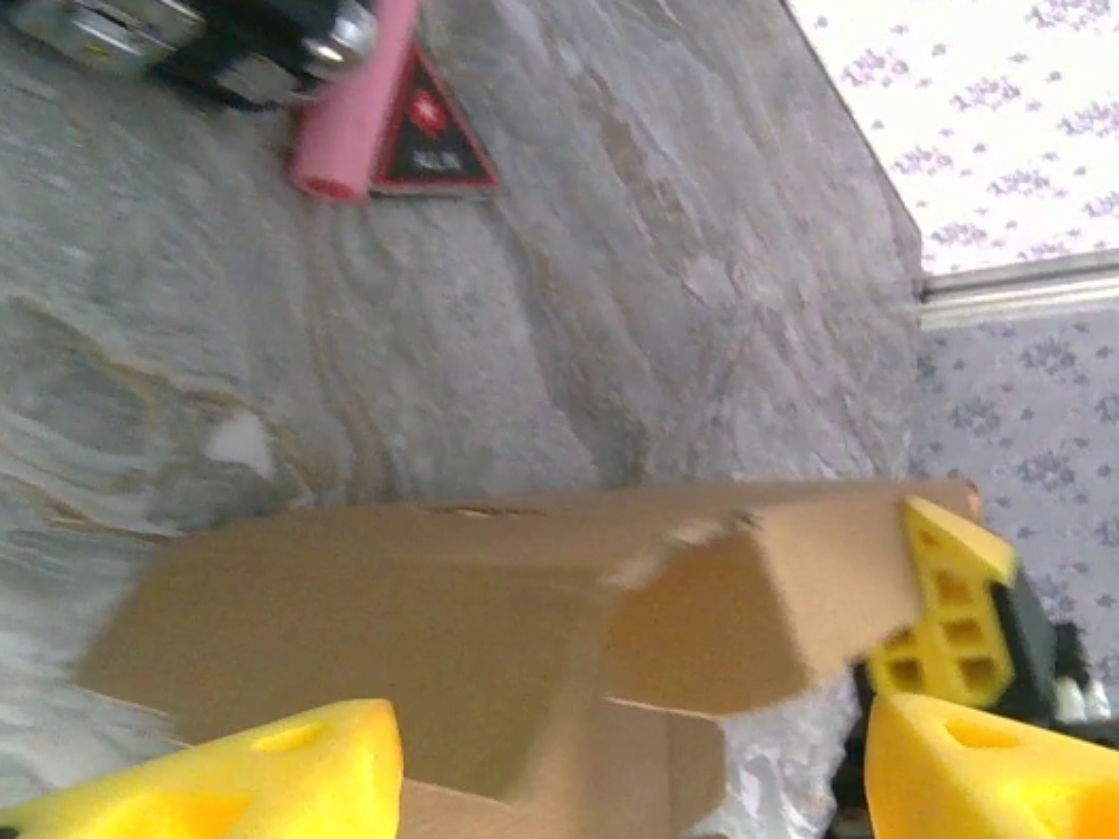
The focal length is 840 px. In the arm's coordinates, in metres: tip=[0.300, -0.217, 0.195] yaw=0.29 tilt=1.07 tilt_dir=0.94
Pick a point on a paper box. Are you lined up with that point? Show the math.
Paper box: at (557, 642)
Spot straight below the gripper: (6, 626)
Offset right in the image ~ 0.024 m
Offset up in the image ~ 0.006 m
Image right, in the arm's axes = (cos(yaw), sin(yaw)) = (cos(0.29), sin(0.29)) = (0.958, 0.286)
Image up, in the arm's axes = (-sin(yaw), cos(yaw)) = (-0.286, 0.958)
Move = offset right * image right + offset up * image up = 0.024 * (0.958, 0.286) + 0.006 * (-0.286, 0.958) = (0.021, 0.013) m
Target = tip + move = (0.300, -0.217) + (0.021, 0.013) = (0.321, -0.204) m
Length of the move = sqrt(0.021**2 + 0.013**2) = 0.025 m
Lined up (within 0.02 m)? 0.025 >= 0.02, so no
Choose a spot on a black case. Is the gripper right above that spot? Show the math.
Black case: at (247, 9)
Spot straight below the gripper: (6, 626)
Offset right in the image ~ 0.016 m
Offset up in the image ~ 0.142 m
Image right, in the arm's axes = (cos(yaw), sin(yaw)) = (cos(0.29), sin(0.29)) = (0.958, 0.286)
Image up, in the arm's axes = (-sin(yaw), cos(yaw)) = (-0.286, 0.958)
Move = offset right * image right + offset up * image up = 0.016 * (0.958, 0.286) + 0.142 * (-0.286, 0.958) = (-0.025, 0.141) m
Target = tip + move = (0.300, -0.217) + (-0.025, 0.141) = (0.275, -0.076) m
Length of the move = sqrt((-0.025)**2 + 0.141**2) = 0.143 m
Lined up (within 0.02 m)? 0.143 >= 0.02, so no
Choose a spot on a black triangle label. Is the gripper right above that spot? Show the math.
Black triangle label: at (434, 153)
Spot straight below the gripper: (6, 626)
Offset right in the image ~ 0.117 m
Offset up in the image ~ 0.158 m
Image right, in the arm's axes = (cos(yaw), sin(yaw)) = (cos(0.29), sin(0.29)) = (0.958, 0.286)
Image up, in the arm's axes = (-sin(yaw), cos(yaw)) = (-0.286, 0.958)
Move = offset right * image right + offset up * image up = 0.117 * (0.958, 0.286) + 0.158 * (-0.286, 0.958) = (0.067, 0.185) m
Target = tip + move = (0.300, -0.217) + (0.067, 0.185) = (0.367, -0.032) m
Length of the move = sqrt(0.067**2 + 0.185**2) = 0.197 m
Lined up (within 0.02 m)? 0.197 >= 0.02, so no
